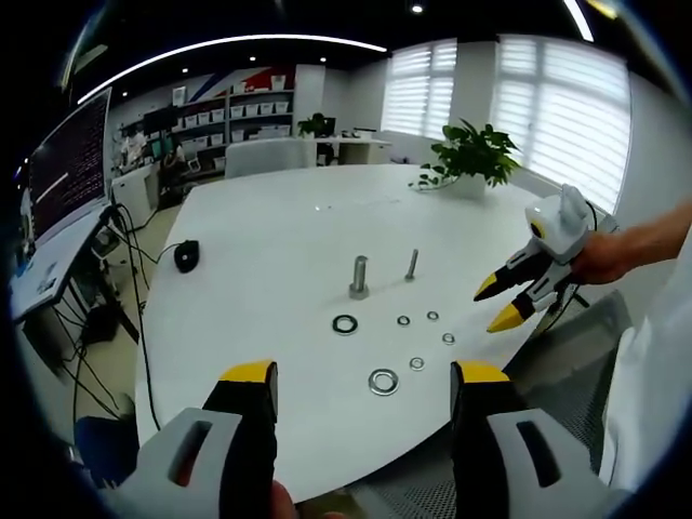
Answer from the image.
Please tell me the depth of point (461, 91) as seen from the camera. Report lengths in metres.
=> 2.32 m
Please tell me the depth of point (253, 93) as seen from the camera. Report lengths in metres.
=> 3.56 m
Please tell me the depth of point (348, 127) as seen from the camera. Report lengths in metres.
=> 5.10 m
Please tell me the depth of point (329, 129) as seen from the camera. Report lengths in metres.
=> 3.41 m
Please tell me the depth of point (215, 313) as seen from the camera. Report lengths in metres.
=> 0.30 m
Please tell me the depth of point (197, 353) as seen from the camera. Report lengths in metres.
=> 0.24 m
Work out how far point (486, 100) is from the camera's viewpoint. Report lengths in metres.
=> 2.07 m
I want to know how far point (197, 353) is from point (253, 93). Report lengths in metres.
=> 5.50 m
